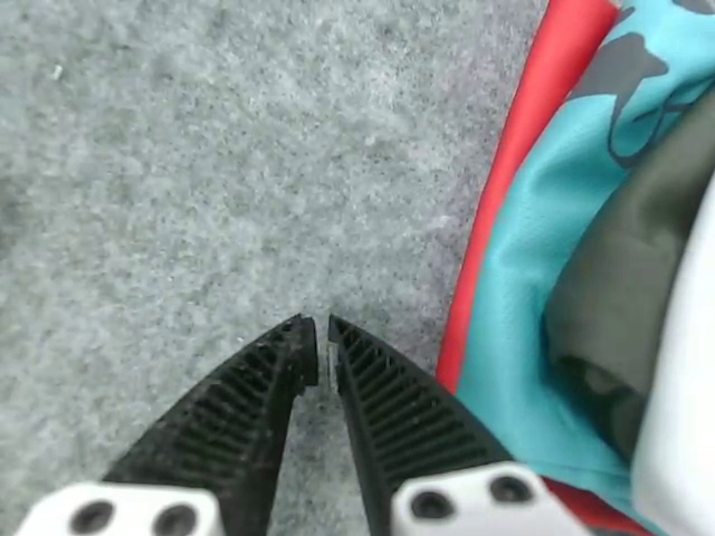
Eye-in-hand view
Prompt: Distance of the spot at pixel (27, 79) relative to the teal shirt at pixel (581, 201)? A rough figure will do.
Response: 14 centimeters

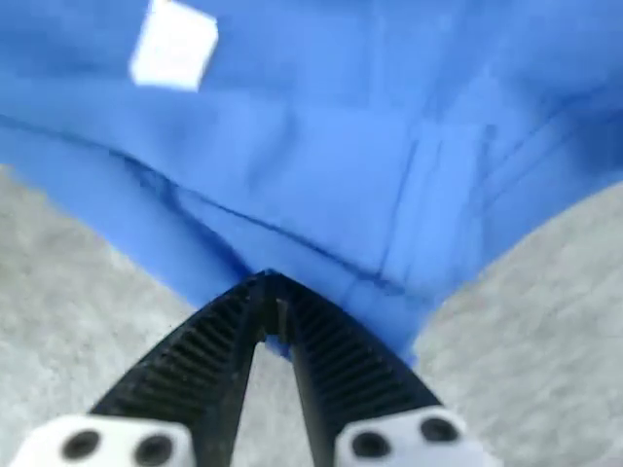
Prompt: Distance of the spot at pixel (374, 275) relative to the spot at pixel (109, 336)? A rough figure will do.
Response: 11 centimeters

